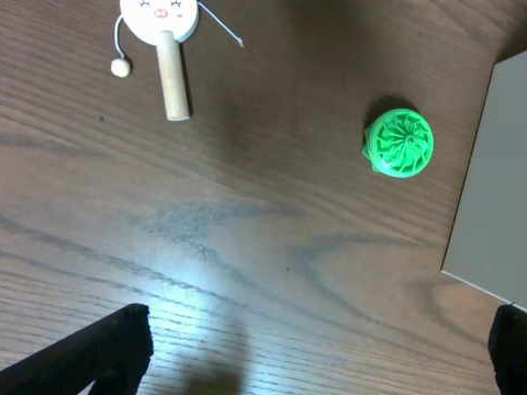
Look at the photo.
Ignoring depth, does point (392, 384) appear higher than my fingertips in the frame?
Nope.

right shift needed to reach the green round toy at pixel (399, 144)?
yep

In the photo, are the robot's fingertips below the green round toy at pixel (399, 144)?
Yep.

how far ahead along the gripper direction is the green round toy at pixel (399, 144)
18.3 centimeters ahead.

